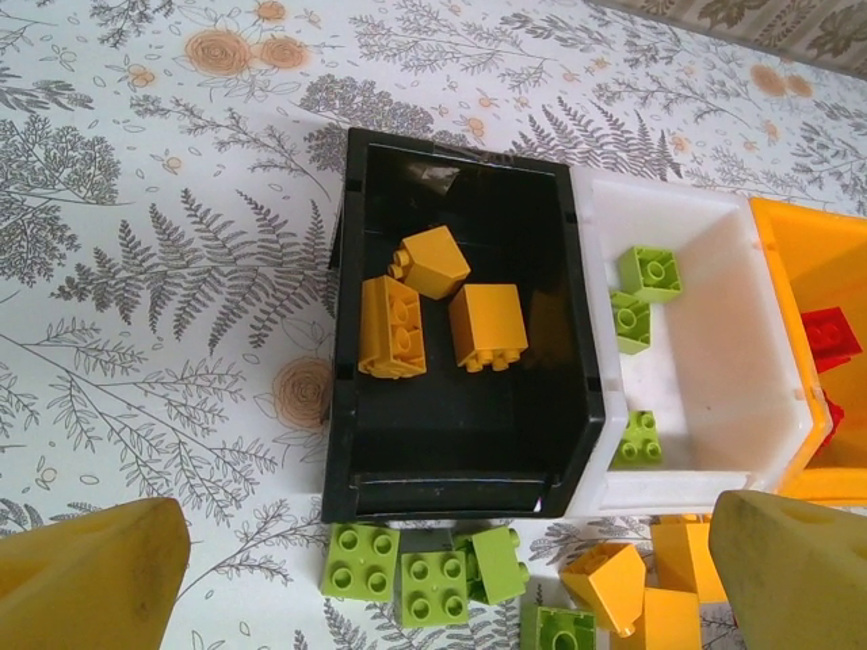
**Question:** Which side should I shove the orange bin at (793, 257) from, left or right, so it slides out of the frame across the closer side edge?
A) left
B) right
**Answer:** A

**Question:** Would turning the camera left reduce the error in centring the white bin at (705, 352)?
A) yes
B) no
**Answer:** B

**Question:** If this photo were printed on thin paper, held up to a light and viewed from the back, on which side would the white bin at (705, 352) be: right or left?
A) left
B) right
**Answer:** A

